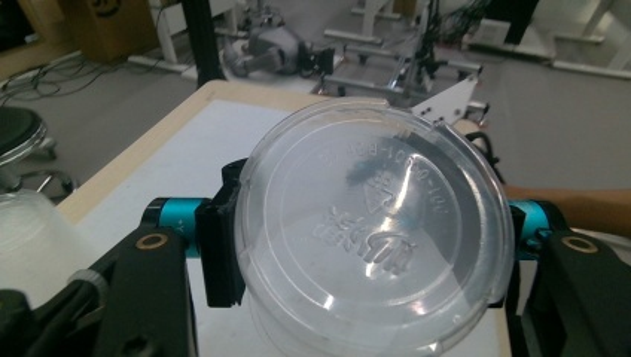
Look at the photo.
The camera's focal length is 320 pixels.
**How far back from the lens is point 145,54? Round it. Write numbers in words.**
Two hundred thirty-three centimetres

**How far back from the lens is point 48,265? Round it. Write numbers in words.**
Thirty-four centimetres

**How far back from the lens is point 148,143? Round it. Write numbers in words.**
Fifty-seven centimetres

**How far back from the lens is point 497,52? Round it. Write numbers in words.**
Two hundred forty-two centimetres

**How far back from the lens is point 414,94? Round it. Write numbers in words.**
One hundred eighty-four centimetres

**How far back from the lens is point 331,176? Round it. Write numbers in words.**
Nine centimetres

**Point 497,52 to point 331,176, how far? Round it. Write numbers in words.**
Two hundred eighty-seven centimetres

